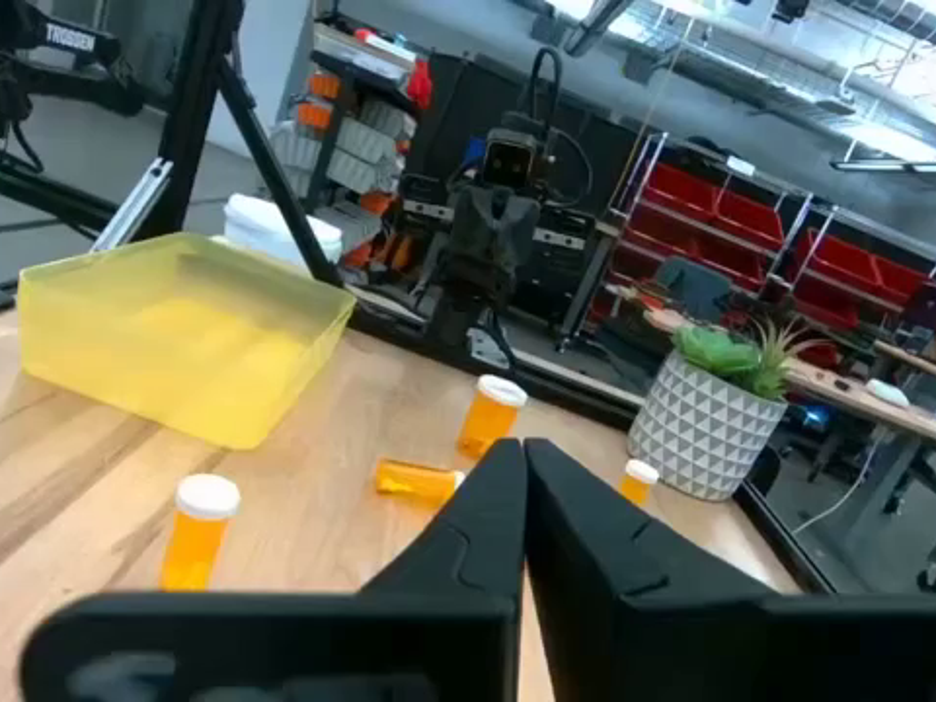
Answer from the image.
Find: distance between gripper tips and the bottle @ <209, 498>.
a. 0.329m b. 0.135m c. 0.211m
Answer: c
